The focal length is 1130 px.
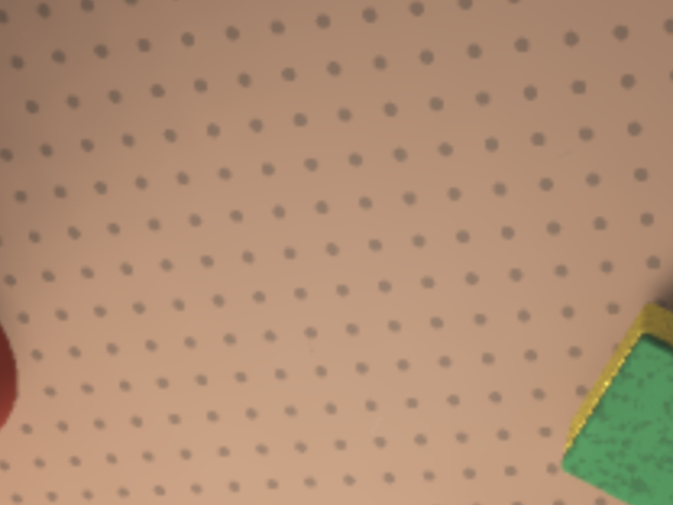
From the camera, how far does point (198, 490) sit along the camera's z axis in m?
0.462

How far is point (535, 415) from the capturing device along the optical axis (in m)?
0.402

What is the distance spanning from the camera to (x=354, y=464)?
17.11 inches

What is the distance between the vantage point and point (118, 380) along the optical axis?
45.1 centimetres
